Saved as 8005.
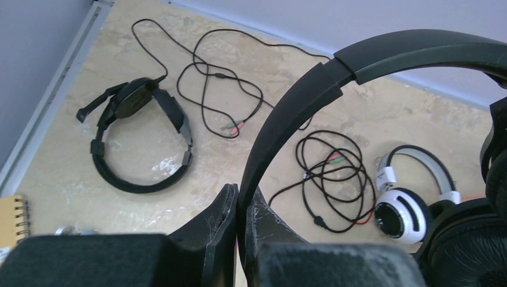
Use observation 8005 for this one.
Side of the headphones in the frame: left.
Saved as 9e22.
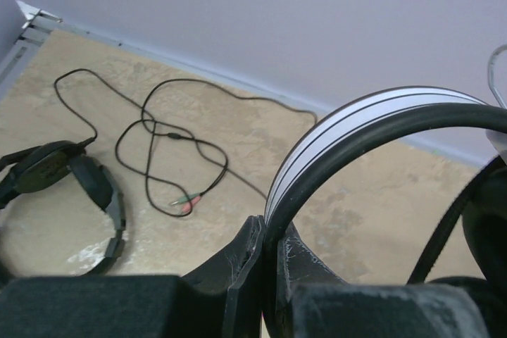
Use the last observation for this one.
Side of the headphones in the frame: left.
